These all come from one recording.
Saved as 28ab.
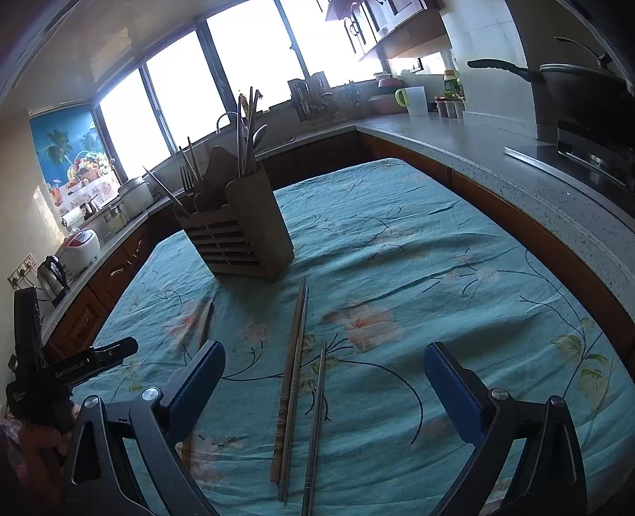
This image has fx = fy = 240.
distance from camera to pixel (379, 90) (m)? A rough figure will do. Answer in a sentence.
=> The depth of pixel (379, 90) is 1.30 metres.
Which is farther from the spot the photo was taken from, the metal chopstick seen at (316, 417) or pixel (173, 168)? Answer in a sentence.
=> Out of the metal chopstick seen at (316, 417) and pixel (173, 168), the one further from the camera is pixel (173, 168).
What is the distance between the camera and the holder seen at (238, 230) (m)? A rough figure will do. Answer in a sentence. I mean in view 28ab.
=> Relative to the camera, the holder seen at (238, 230) sits at a depth of 0.28 metres.
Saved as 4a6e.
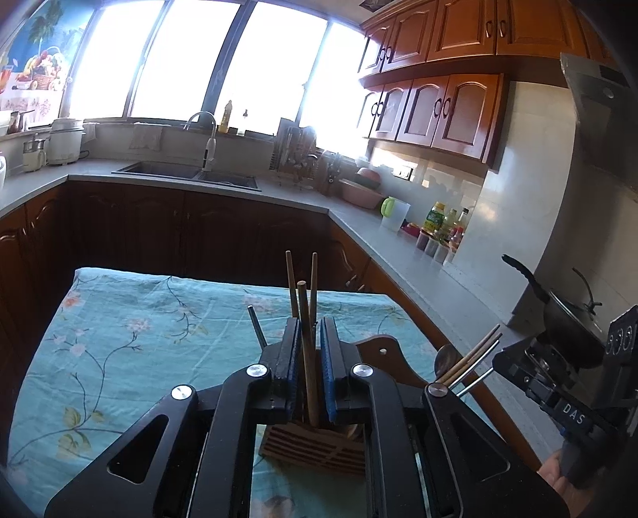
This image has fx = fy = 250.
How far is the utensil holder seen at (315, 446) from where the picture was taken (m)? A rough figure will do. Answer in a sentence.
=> The utensil holder seen at (315, 446) lies at roughly 0.18 metres from the camera.
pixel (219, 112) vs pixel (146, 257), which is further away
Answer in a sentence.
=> Of the two, pixel (219, 112) and pixel (146, 257), the farther is pixel (219, 112).
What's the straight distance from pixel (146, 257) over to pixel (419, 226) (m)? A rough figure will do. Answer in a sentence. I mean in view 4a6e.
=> A straight line from pixel (146, 257) to pixel (419, 226) would be 1.52 metres long.
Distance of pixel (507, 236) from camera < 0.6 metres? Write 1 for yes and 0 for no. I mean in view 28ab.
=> 1
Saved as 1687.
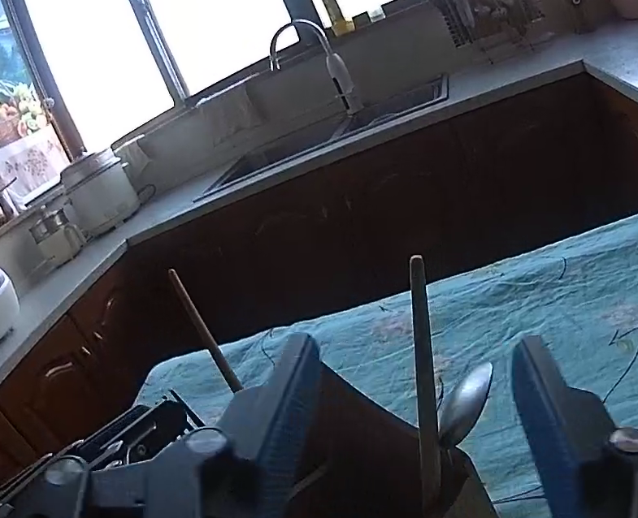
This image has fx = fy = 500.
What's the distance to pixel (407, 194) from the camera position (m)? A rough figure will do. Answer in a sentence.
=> The estimated depth of pixel (407, 194) from the camera is 1.26 metres.
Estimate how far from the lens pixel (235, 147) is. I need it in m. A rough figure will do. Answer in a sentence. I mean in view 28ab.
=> From where the picture was taken, pixel (235, 147) is about 1.61 metres away.
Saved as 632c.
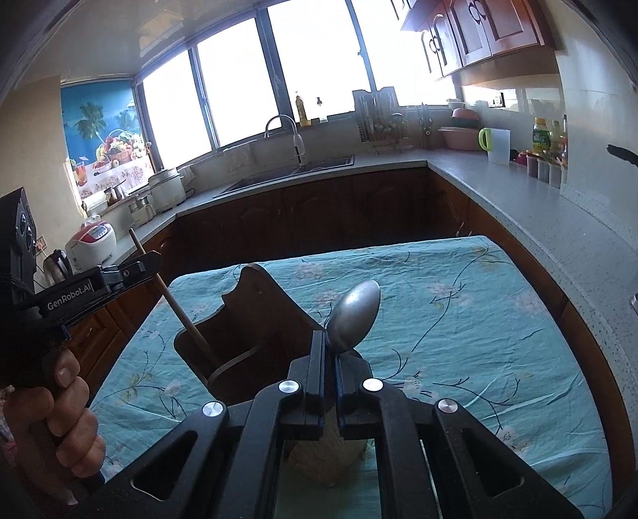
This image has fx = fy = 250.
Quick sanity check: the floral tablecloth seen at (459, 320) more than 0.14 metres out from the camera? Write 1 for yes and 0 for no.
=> 1
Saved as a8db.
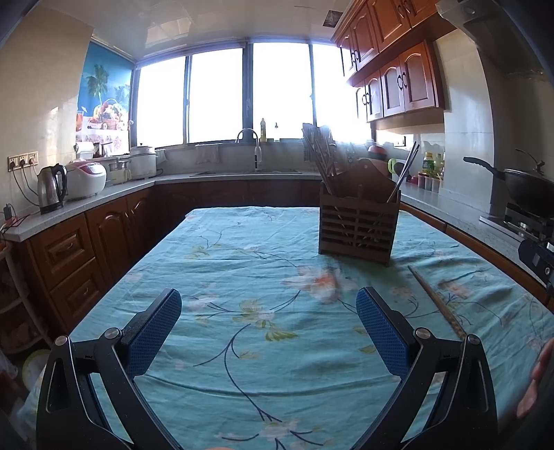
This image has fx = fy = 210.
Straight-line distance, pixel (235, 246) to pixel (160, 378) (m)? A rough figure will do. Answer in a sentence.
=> Between pixel (235, 246) and pixel (160, 378), the distance is 0.31 metres.
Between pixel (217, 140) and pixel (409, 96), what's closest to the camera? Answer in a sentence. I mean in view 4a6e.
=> Of pixel (217, 140) and pixel (409, 96), nearest the camera position is pixel (409, 96).
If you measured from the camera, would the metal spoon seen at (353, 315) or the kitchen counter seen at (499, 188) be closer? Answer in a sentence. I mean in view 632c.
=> Of the metal spoon seen at (353, 315) and the kitchen counter seen at (499, 188), the camera is closer to the metal spoon.
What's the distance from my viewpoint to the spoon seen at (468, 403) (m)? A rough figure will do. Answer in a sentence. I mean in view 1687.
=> Measured from the camera, the spoon seen at (468, 403) is 0.16 metres away.
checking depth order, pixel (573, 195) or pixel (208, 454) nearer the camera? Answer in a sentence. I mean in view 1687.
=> Looking at pixel (573, 195) and pixel (208, 454), the camera sits closer to pixel (208, 454).
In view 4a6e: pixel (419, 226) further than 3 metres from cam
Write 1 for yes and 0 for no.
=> 0
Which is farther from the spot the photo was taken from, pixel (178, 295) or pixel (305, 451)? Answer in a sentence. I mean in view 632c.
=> Seen from the camera, of pixel (178, 295) and pixel (305, 451) the further one is pixel (178, 295).
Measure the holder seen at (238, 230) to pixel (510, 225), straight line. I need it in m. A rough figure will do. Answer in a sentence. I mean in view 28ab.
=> Measured in 3D, the distance from the holder seen at (238, 230) to pixel (510, 225) is 0.37 metres.
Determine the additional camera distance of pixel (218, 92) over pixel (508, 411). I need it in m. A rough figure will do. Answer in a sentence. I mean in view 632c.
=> From the viewpoint, pixel (218, 92) is farther than pixel (508, 411) by approximately 1.28 metres.
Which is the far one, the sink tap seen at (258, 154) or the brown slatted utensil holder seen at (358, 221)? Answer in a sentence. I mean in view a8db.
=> Comparing the brown slatted utensil holder seen at (358, 221) and the sink tap seen at (258, 154), the more distant object is the sink tap.
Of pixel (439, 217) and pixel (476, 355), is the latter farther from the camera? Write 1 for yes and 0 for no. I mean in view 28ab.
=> 0
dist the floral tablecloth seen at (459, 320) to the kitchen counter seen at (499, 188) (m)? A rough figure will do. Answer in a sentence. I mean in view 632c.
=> The Euclidean distance from the floral tablecloth seen at (459, 320) to the kitchen counter seen at (499, 188) measures 0.50 metres.
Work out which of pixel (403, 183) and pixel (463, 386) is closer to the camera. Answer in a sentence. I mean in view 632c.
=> Of pixel (403, 183) and pixel (463, 386), the shallower in depth is pixel (463, 386).
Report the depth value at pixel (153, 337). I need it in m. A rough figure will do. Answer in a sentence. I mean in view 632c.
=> From where the picture was taken, pixel (153, 337) is about 0.40 metres away.
